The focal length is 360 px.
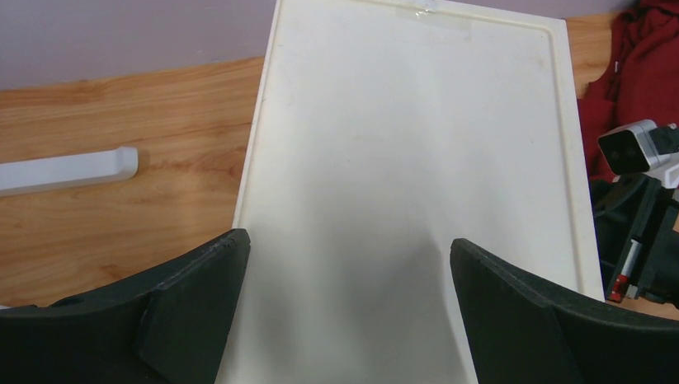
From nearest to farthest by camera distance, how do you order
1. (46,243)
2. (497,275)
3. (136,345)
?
1. (136,345)
2. (497,275)
3. (46,243)

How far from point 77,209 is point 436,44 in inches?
15.68

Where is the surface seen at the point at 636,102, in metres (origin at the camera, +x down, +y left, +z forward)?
(-0.115, -0.381, 0.443)

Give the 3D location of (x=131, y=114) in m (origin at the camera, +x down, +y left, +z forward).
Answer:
(-0.091, 0.245, 0.426)

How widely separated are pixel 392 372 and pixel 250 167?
10.6 centimetres

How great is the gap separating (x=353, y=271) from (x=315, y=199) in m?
0.036

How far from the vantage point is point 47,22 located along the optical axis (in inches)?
14.08

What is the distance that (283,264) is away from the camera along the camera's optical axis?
149mm

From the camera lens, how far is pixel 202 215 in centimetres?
39.5

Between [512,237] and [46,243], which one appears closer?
[512,237]

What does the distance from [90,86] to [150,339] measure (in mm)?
465

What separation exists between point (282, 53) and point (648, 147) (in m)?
0.313

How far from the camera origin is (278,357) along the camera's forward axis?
0.452 feet

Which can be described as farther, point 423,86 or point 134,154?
point 134,154

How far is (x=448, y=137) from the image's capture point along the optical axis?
0.175 m

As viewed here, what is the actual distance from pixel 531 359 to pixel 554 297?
0.015 meters

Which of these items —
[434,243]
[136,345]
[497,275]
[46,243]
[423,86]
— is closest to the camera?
[136,345]

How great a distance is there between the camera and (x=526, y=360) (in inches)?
3.27

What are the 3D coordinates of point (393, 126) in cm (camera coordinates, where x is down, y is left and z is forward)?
(-3.2, -2.7, 17.4)

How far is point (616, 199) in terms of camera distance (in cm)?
27.1

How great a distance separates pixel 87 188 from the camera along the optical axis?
394 mm

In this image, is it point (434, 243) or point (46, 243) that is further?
point (46, 243)

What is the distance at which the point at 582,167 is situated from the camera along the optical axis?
0.573 feet
